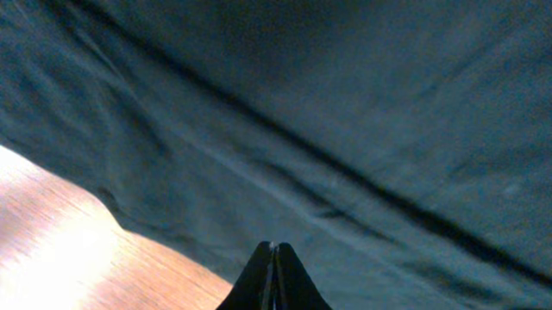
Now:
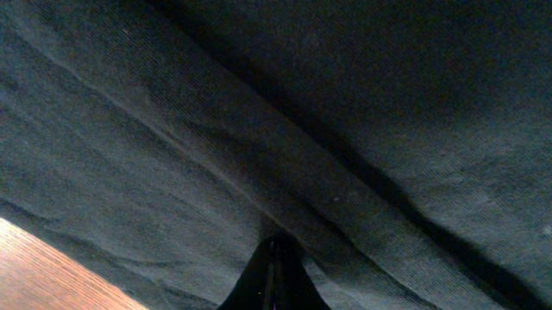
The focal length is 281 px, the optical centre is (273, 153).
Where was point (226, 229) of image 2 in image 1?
[275, 215]
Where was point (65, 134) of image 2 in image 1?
[182, 173]
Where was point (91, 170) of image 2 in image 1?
[195, 192]
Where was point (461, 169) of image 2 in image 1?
[391, 156]
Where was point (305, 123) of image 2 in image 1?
[309, 146]
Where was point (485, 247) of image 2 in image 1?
[418, 198]
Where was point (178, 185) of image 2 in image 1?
[245, 192]
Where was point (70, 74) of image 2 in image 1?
[188, 140]
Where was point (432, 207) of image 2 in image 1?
[383, 180]
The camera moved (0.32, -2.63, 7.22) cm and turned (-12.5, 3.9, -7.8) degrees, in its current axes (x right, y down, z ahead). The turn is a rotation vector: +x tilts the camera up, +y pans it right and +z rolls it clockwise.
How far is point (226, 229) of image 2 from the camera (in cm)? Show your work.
Same point in image 1: (275, 215)
Lens distortion: small
Without the rotation = (275, 215) rotated by (12.5, -3.9, 7.8) degrees = (252, 151)
Disparity in y = 151 - 229 = -78 px
Pixels from centre = 151 - 153 = -2 px
Depth = (focal length * move down - pixels from centre * move ahead) / disparity = (281 * (-2.63) - (-2) * 7.22) / (-78) = (-739.03 - (-14.44)) / (-78) = -724.59 / (-78) = 9.3 cm
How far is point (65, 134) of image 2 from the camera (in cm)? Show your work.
Same point in image 1: (182, 173)
Lens distortion: small
Without the rotation = (182, 173) rotated by (12.5, -3.9, 7.8) degrees = (161, 97)
Disparity in x = 161 - 65 = 96 px
Pixels from centre = 161 - 273 = -112 px
Depth = (focal length * move right - pixels from centre * move ahead) / disparity = (281 * 0.32 - (-112) * 7.22) / 96 = (89.92 - (-808.64)) / 96 = 898.56 / 96 = 9.4 cm
